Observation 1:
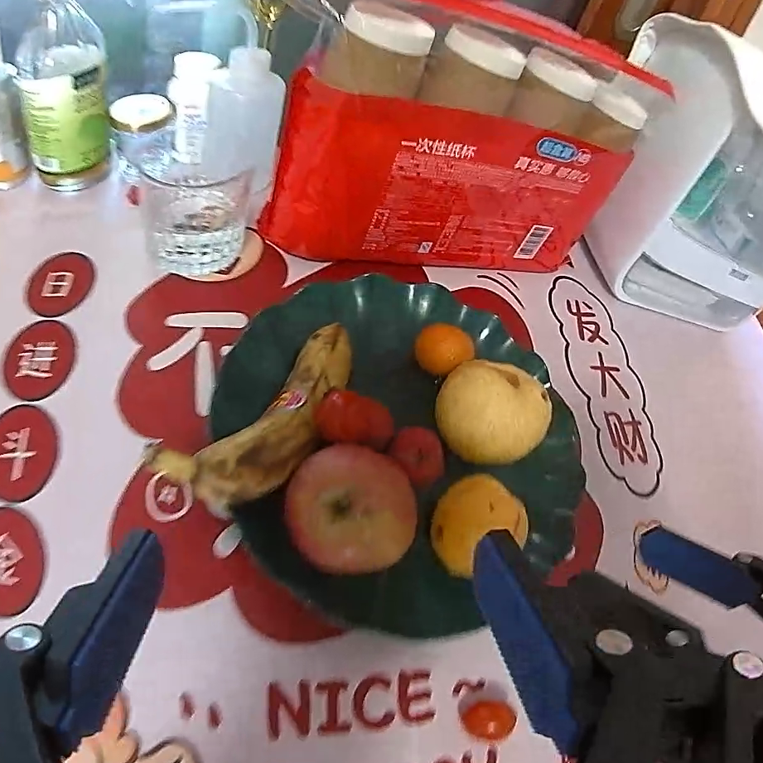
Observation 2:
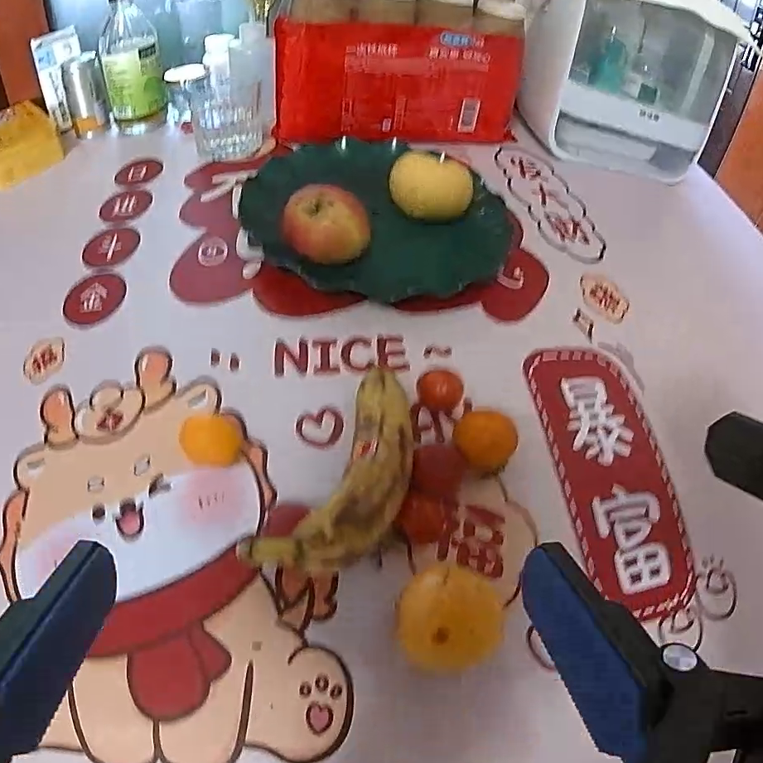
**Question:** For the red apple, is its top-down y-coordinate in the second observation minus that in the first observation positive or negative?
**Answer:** negative

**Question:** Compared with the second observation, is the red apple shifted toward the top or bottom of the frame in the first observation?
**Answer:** bottom

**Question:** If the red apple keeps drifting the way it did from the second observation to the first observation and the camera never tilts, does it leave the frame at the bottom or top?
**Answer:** bottom

